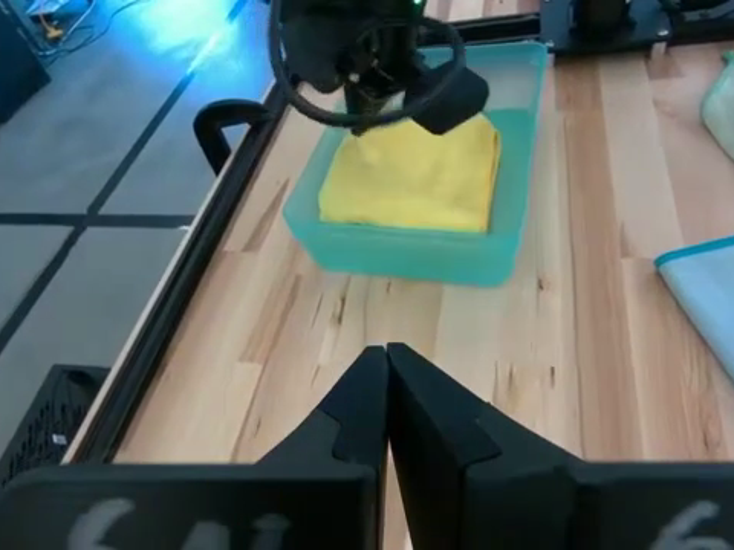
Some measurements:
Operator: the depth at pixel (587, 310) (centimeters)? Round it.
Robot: Approximately 37 centimeters.
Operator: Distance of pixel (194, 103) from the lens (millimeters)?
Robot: Approximately 2381 millimeters.
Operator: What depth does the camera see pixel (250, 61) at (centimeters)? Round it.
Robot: Approximately 254 centimeters.
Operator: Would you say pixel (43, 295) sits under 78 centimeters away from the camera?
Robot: Nope.
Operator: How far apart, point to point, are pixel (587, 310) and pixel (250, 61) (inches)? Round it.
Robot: Approximately 101 inches.
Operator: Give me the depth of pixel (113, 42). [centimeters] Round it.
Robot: Approximately 312 centimeters.
